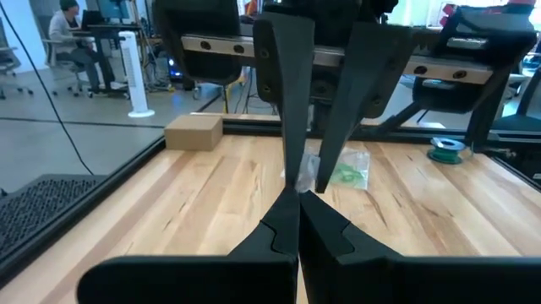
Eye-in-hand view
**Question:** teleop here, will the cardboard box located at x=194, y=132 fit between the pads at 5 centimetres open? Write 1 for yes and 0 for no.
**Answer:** 0

